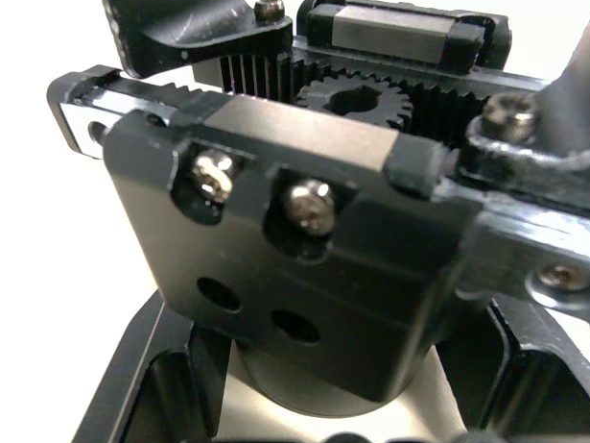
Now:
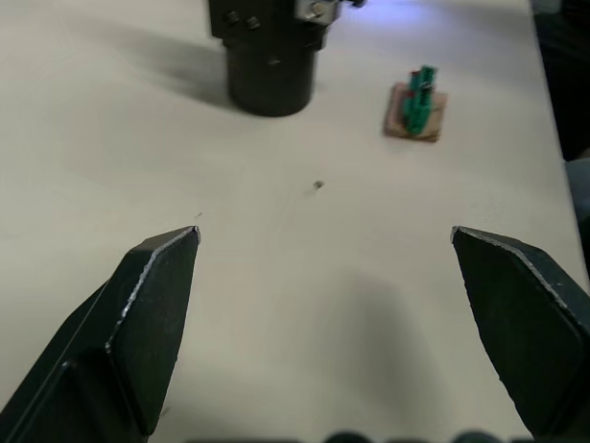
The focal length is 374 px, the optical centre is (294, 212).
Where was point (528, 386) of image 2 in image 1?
on the gripper
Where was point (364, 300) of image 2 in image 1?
out of view
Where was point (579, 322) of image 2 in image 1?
on the gripper
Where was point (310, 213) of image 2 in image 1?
out of view
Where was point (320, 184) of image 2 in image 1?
out of view
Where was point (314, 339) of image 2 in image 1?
out of view
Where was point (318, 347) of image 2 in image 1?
out of view
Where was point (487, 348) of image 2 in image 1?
on the gripper
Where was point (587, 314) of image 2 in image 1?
on the gripper
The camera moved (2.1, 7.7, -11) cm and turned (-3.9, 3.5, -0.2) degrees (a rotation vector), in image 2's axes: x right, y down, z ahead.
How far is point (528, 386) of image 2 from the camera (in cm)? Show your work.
Same point in image 1: it moves with the camera, so can't triangulate
Depth by eye: about 7.0 cm
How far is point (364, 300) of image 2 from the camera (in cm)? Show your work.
Same point in image 1: out of view, so can't triangulate
Depth by eye: about 13.3 cm
